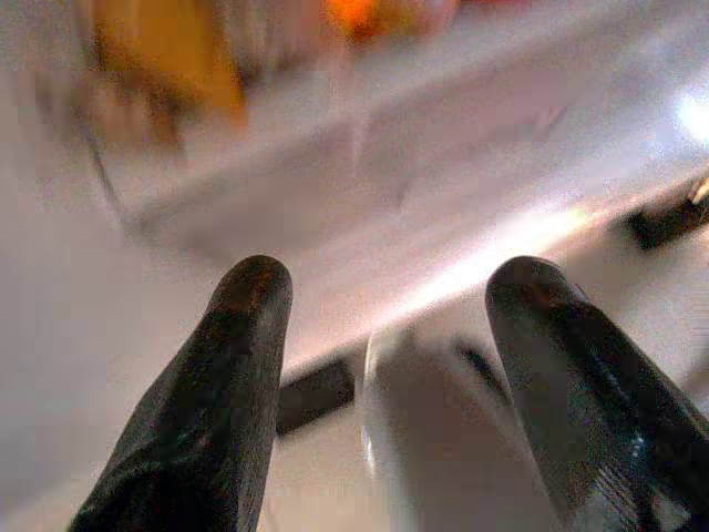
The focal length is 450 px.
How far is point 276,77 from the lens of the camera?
0.185 metres

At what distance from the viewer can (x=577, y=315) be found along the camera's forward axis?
0.245 feet

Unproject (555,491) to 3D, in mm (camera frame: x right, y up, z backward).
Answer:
(33, -37, -74)

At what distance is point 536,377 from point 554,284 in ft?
0.064

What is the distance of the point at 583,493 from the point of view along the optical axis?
0.220ft

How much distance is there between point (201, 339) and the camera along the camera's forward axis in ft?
0.226

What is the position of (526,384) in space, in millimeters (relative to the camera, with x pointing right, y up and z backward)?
(32, -22, -85)

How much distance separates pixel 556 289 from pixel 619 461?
0.113 ft

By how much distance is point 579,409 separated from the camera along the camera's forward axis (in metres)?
0.066

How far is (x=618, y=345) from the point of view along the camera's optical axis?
0.221ft

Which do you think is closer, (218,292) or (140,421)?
(140,421)

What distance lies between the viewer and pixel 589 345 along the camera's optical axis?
0.068 m

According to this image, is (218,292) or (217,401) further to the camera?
(218,292)

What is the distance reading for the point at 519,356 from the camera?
8.9 centimetres

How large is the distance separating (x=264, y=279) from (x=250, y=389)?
1.27 inches

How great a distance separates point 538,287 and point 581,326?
1.7 cm

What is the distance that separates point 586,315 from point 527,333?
0.48 inches

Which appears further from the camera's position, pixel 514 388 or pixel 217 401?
pixel 514 388

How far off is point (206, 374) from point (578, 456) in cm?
5.6

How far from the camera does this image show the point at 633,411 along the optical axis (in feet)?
0.193

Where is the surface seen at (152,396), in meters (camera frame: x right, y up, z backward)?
(-0.028, -0.018, -0.061)
